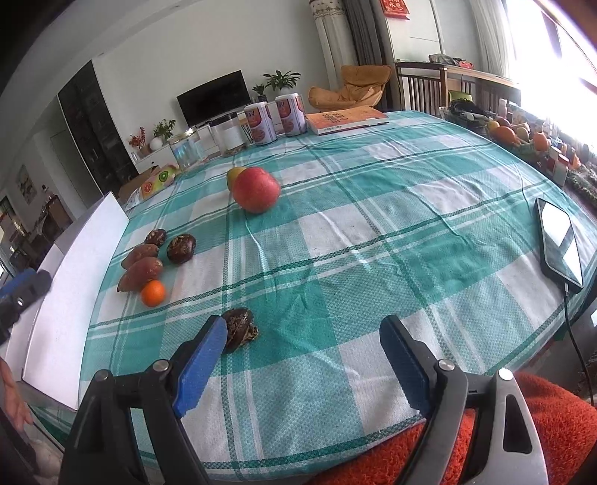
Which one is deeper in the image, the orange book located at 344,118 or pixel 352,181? The orange book located at 344,118
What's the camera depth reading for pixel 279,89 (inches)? 88.3 inches
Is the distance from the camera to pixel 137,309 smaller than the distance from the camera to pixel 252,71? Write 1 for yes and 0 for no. 1
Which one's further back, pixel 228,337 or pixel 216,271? Pixel 216,271
